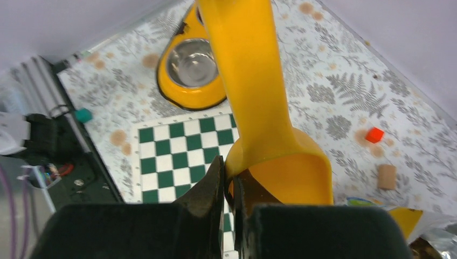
The longest side of the wooden block at (x=386, y=169) is approximately 5 cm.
The straight-line distance between the wooden block at (x=386, y=169) and the yellow scoop at (x=275, y=150) is 50 cm.
Between the yellow scoop at (x=275, y=150) and the wooden block at (x=386, y=169), the lens is nearest to the yellow scoop.
